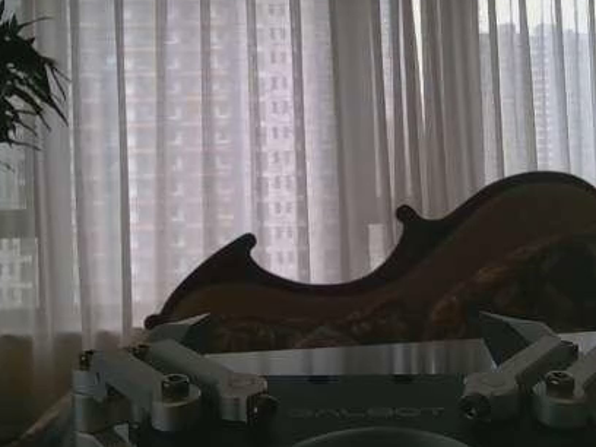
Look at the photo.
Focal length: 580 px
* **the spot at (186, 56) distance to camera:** 2.48 metres
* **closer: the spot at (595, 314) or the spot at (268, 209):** the spot at (595, 314)
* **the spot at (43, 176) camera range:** 2.46 metres
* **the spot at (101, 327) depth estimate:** 2.48 metres
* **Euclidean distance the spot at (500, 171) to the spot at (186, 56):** 1.50 metres
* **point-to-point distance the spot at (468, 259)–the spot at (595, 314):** 0.42 metres
